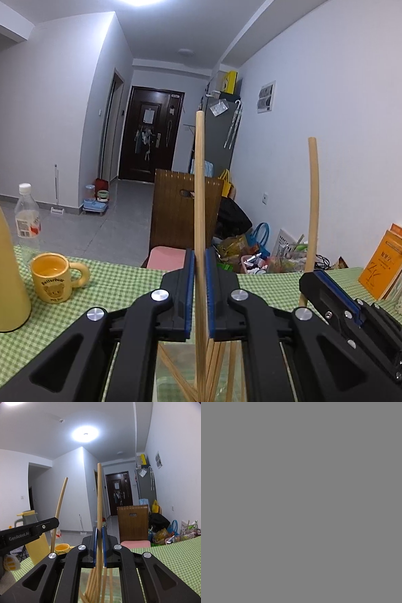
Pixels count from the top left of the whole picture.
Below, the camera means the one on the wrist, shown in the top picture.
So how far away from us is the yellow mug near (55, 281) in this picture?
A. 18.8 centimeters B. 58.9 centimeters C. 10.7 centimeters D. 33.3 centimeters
D
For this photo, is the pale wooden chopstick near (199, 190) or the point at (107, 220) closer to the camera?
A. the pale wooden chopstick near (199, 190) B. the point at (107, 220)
A
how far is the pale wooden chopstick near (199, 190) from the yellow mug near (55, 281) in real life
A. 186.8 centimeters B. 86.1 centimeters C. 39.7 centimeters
C
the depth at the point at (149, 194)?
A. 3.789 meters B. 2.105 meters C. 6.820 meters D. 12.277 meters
A
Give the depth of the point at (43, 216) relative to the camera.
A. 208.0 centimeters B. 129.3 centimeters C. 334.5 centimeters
A
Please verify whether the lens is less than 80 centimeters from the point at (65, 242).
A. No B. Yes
A
